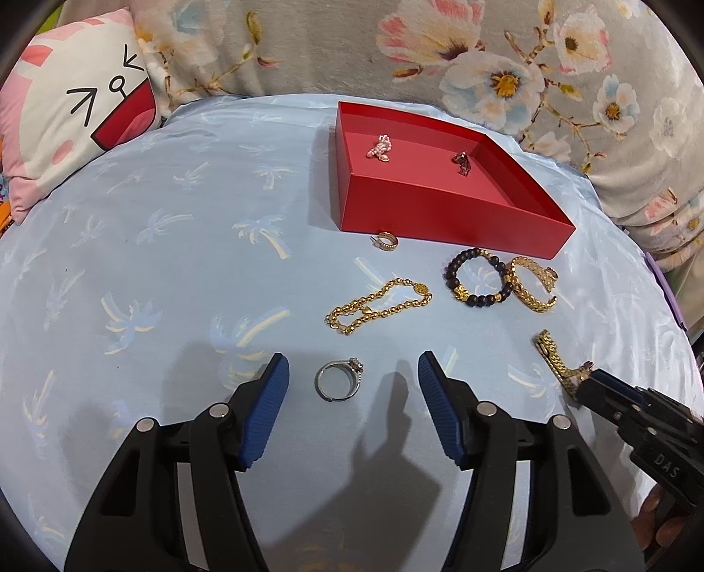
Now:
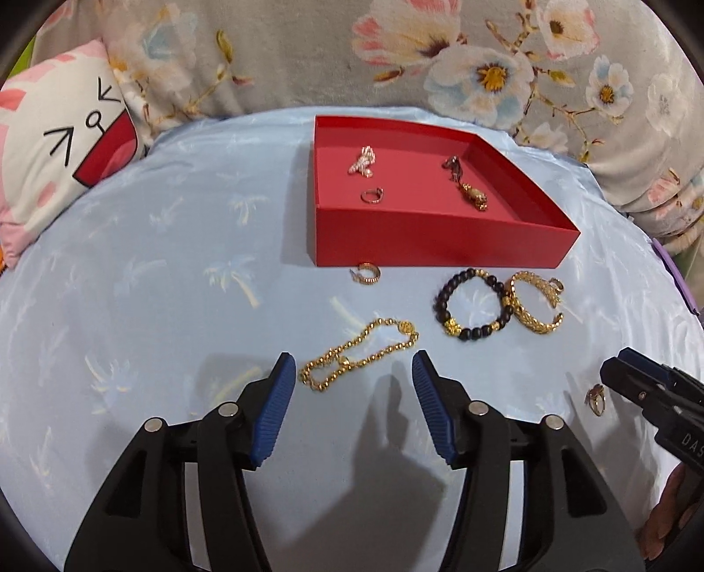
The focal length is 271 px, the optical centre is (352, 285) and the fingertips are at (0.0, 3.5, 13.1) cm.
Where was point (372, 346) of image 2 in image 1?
[391, 300]
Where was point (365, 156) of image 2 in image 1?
[383, 143]
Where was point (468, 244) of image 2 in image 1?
[475, 227]
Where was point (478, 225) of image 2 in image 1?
[485, 209]
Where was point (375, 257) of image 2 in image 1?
[394, 228]
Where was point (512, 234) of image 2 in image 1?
[514, 222]
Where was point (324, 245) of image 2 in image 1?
[349, 212]
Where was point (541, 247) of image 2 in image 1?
[539, 238]
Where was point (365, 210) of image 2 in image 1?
[392, 182]
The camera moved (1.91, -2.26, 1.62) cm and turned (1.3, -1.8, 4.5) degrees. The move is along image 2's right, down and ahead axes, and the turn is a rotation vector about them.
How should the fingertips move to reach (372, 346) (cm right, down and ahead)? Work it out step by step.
Same point in image 1: (391, 300)
Lens distortion: small
With the camera's turn undone = (391, 300) rotated by (-1.3, 1.8, -4.5) degrees = (401, 303)
Disparity in y = 303 - 346 = -43 px
Pixels from centre = 303 - 285 = 18 px
Depth = (focal length * move down - pixels from centre * move ahead) / disparity = (271 * (-2.26) - 18 * 1.62) / (-43) = (-612.46 - 29.16) / (-43) = -641.62 / (-43) = 14.9 cm
Right of the camera = (x - centre x) * depth / focal length = (372 - 352) * 14.9 / 271 = 1.1 cm
Down from the camera = (y - centre y) * depth / focal length = (346 - 285) * 14.9 / 271 = 3.4 cm
Offset = (right, down, depth) - fingertips = (1.1, 3.4, 14.9) - (0.0, 3.5, 13.1) = (1.1, -0.1, 1.8) cm
Between the fingers? no
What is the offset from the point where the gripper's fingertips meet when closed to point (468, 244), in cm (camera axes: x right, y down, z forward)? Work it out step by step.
Same point in image 1: (475, 227)
Lens distortion: too large to triangulate
Estimated depth: about 18.2 cm
Right of the camera: about 8.4 cm
Down from the camera: about -3.0 cm
Offset = (right, down, depth) - fingertips = (8.4, -3.0, 18.2) - (0.0, 3.5, 13.1) = (8.4, -6.5, 5.1) cm
Between the fingers? no
